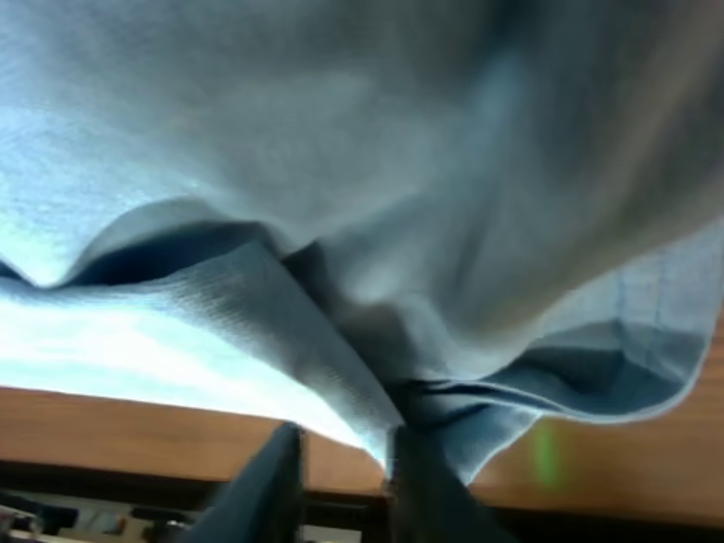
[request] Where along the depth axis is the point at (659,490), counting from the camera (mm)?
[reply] 196 mm
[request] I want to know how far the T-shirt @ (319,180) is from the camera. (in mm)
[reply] 79 mm
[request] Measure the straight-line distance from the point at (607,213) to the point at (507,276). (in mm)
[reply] 20 mm
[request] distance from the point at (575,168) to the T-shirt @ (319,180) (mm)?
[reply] 38 mm
